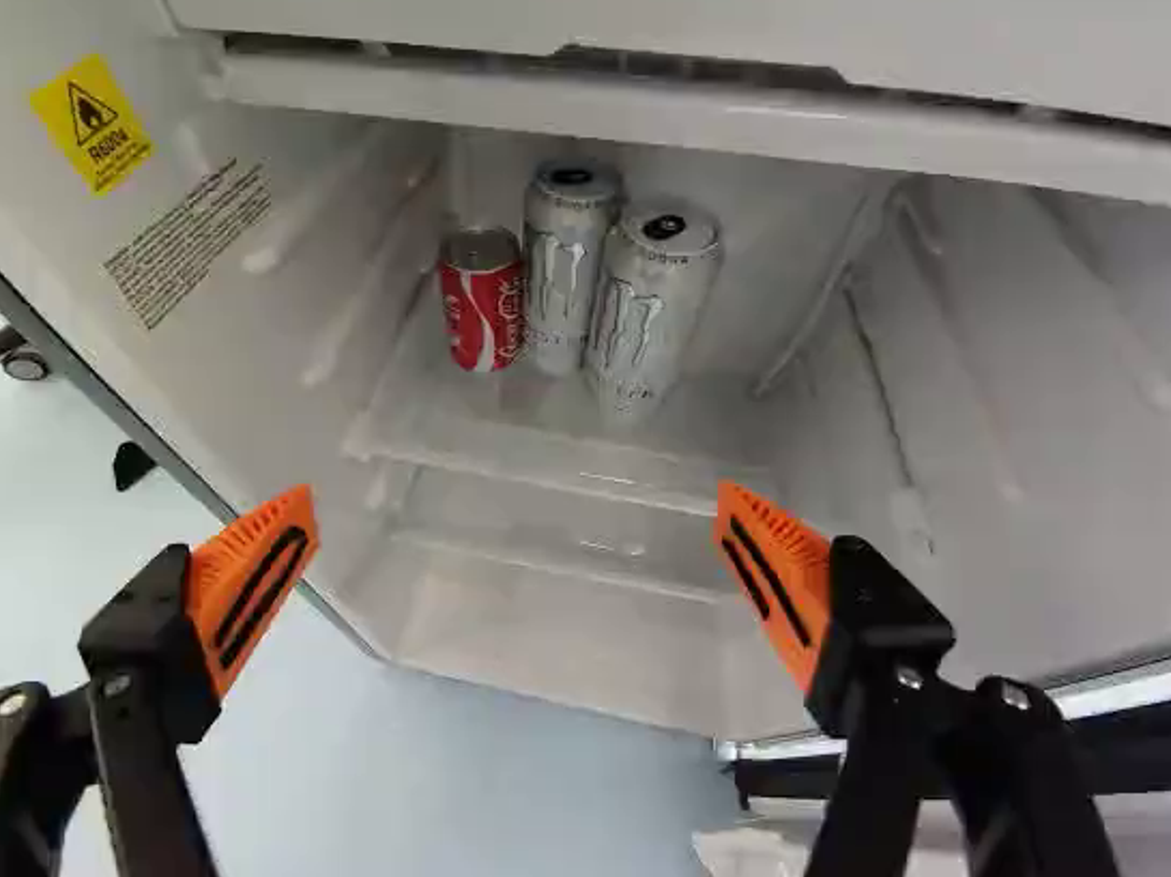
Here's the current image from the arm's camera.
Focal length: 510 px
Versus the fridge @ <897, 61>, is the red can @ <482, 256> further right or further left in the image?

Left

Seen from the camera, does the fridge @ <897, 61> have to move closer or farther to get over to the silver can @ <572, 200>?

Farther

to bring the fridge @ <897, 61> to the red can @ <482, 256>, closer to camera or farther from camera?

Farther

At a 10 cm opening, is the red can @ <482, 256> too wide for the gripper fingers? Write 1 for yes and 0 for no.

0

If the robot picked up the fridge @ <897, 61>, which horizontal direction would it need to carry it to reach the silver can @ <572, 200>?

Left

